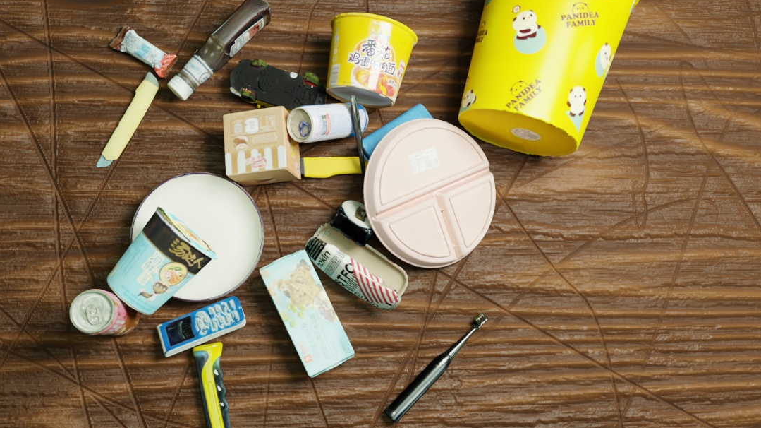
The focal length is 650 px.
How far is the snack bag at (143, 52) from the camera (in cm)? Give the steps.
Edges: (116, 35), (171, 68)
Physical span ≈ 10.0 cm
Span in the image = √((171 - 116)² + (68 - 35)²) = 64 px
Depth = focal length × physical span / span in the image = 650 × 10.0 / 64 = 101.6 cm
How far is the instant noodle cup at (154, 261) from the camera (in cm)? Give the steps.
Edges: (190, 229), (125, 304)
Physical span ≈ 13.4 cm
Span in the image = √((190 - 125)² + (304 - 229)²) = 99 px
Depth = focal length × physical span / span in the image = 650 × 13.4 / 99 = 88.0 cm
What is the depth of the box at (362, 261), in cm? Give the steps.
Edges: (309, 238), (401, 300)
Physical span ≈ 16.6 cm
Span in the image = √((401 - 309)² + (300 - 238)²) = 111 px
Depth = focal length × physical span / span in the image = 650 × 16.6 / 111 = 97.2 cm
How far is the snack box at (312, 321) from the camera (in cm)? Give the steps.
Edges: (281, 257), (333, 368)
Physical span ≈ 18.0 cm
Span in the image = √((333 - 281)² + (368 - 257)²) = 123 px
Depth = focal length × physical span / span in the image = 650 × 18.0 / 123 = 95.1 cm
